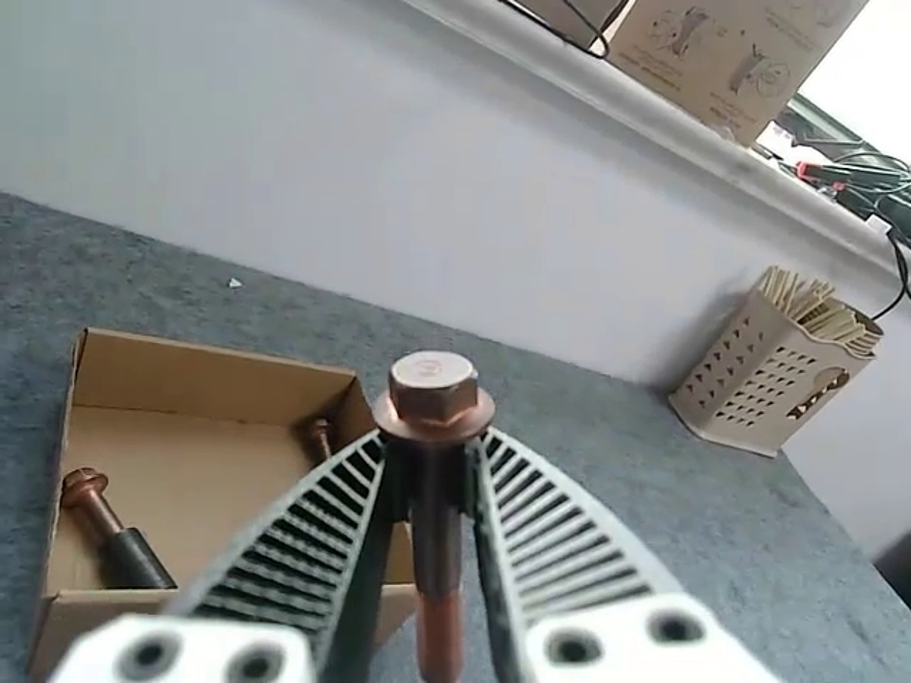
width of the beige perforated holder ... 0.137 m
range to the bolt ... 0.106 m
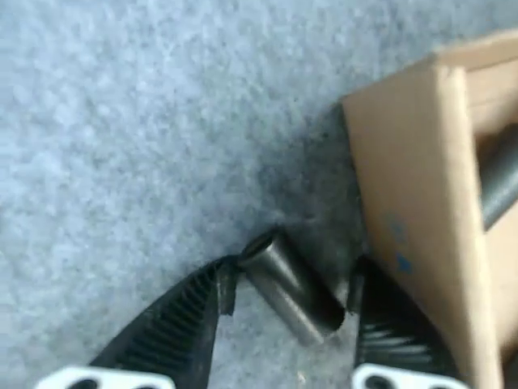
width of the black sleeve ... 0.016 m
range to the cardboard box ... 0.081 m
